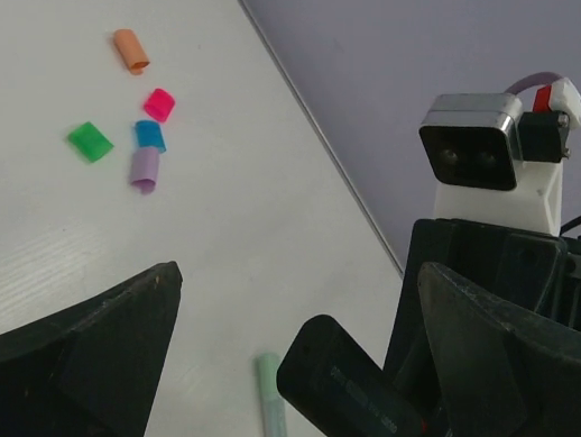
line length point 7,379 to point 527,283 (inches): 7.0
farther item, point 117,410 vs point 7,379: point 117,410
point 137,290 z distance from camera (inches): 4.6
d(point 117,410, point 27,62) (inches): 15.4
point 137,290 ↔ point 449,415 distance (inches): 3.5
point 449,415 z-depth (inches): 4.5
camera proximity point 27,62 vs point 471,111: point 471,111
